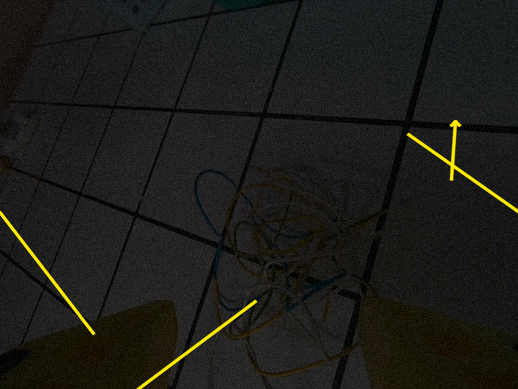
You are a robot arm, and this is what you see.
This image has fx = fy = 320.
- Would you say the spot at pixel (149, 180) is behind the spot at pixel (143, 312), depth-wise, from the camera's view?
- yes
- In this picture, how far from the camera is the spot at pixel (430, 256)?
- approximately 156 millimetres
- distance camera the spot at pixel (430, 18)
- approximately 188 millimetres
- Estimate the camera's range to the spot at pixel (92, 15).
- approximately 441 millimetres
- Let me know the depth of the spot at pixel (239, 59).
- approximately 264 millimetres
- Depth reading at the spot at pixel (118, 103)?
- approximately 343 millimetres
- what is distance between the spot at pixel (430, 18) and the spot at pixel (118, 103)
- approximately 297 millimetres
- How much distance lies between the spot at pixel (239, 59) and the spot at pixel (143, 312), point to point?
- approximately 233 millimetres
